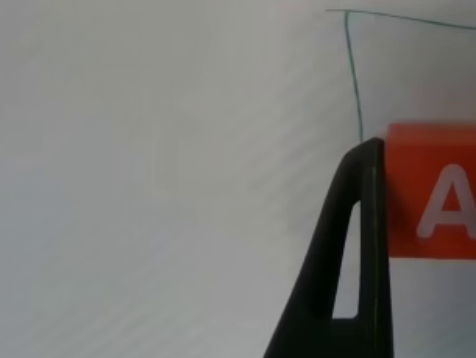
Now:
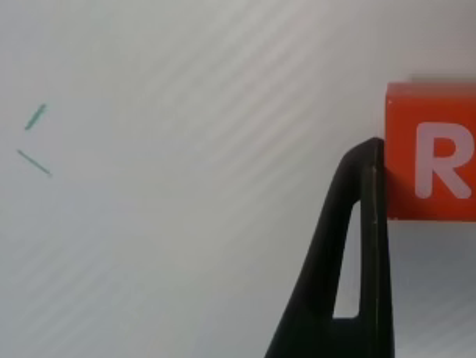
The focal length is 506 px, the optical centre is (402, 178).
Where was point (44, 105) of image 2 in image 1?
out of view
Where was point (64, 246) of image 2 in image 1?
out of view
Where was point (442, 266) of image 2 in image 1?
out of view
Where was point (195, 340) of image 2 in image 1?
out of view
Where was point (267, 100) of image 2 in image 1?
out of view
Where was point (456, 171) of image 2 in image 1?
moved
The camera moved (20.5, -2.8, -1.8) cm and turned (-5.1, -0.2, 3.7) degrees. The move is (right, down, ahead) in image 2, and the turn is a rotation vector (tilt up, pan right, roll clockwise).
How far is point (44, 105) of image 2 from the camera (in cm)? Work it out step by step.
Match in image 1: out of view, so can't triangulate
Depth by eye ≈ 13.5 cm
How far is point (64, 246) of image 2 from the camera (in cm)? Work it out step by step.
Match in image 1: out of view, so can't triangulate
Depth by eye ≈ 15.1 cm
